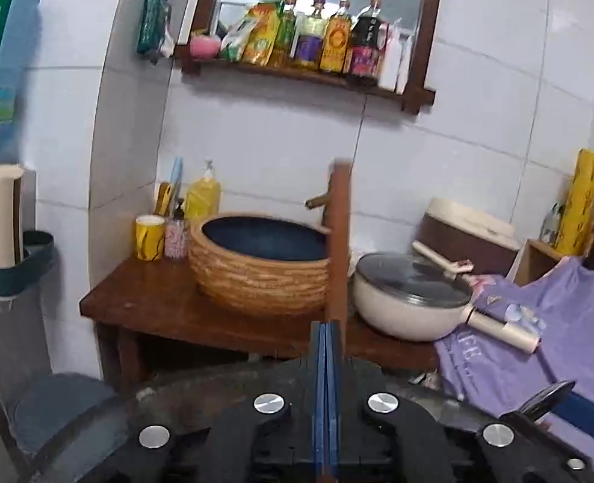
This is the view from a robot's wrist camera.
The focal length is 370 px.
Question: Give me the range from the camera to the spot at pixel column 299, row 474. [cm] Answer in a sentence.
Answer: In this image, the depth of the spot at pixel column 299, row 474 is roughly 6.2cm.

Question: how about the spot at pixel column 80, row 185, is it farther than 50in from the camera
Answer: no

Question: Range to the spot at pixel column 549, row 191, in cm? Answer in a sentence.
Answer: The depth of the spot at pixel column 549, row 191 is 110.6cm.

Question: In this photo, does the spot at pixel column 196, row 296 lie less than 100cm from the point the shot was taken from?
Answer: yes

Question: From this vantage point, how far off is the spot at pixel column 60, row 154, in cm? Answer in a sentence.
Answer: The depth of the spot at pixel column 60, row 154 is 66.7cm.

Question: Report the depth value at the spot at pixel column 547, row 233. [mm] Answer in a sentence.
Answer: The distance between the lens and the spot at pixel column 547, row 233 is 1103mm.

